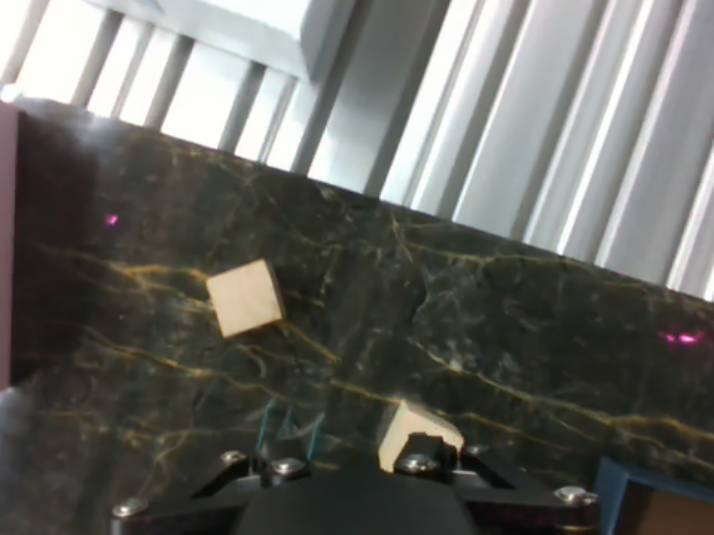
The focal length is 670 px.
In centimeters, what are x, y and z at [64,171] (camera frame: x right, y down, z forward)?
(-15.0, -4.9, 34.8)

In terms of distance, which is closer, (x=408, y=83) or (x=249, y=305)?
(x=249, y=305)

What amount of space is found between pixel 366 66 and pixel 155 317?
0.170m

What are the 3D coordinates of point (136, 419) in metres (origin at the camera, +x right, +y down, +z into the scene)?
(-0.111, 0.077, 0.342)

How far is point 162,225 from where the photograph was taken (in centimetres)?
34.7

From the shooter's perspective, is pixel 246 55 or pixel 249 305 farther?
pixel 246 55

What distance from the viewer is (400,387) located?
344 mm

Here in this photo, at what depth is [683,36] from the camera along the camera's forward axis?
355 mm

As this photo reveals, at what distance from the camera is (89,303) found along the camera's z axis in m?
0.345

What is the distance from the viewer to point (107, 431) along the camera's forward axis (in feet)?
1.122

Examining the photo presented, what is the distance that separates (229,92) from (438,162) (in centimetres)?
11.5

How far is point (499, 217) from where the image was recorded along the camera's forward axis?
0.349m

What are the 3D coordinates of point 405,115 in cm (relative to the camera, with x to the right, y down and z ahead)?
(2.5, -8.0, 35.2)

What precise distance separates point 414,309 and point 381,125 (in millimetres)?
98

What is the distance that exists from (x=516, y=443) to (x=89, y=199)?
0.825 ft

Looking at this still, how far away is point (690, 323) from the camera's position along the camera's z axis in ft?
1.132

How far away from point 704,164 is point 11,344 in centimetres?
36.8

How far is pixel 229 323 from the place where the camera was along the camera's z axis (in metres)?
0.315

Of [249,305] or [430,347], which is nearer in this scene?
[249,305]

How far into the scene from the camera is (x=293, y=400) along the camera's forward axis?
13.52 inches

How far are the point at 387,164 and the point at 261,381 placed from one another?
130 mm
